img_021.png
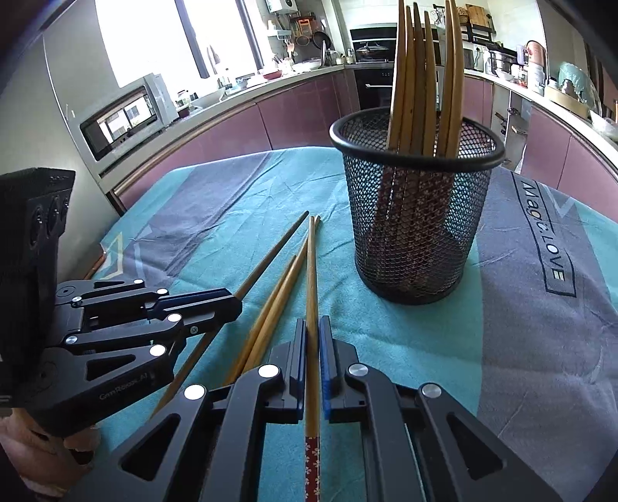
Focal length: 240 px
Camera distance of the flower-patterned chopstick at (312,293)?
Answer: Depth: 13.8 centimeters.
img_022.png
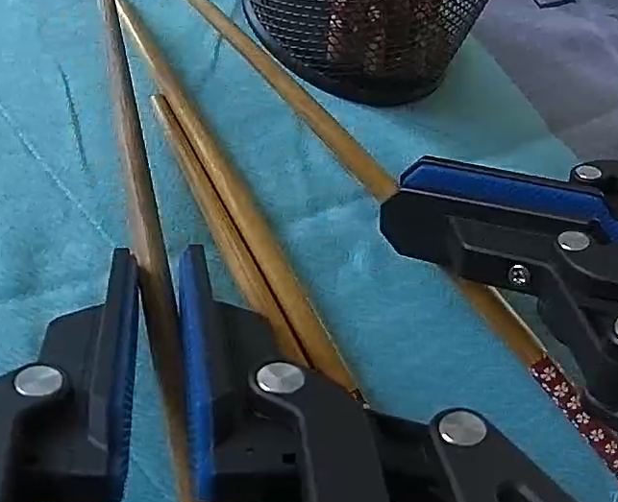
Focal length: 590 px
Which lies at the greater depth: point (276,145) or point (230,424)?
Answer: Probably point (276,145).
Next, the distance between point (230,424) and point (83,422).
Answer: Somewhere around 2.0 centimeters.
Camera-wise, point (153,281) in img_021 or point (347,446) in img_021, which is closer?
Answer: Point (347,446) in img_021 is closer.
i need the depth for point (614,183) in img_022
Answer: Looks like 13.8 centimeters.
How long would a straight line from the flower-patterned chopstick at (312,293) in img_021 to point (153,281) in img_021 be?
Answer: Looks like 17.1 centimeters.
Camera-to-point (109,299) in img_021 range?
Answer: It's roughly 10.3 centimeters from the lens.
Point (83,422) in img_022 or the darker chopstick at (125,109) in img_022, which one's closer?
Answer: Point (83,422) in img_022 is in front.
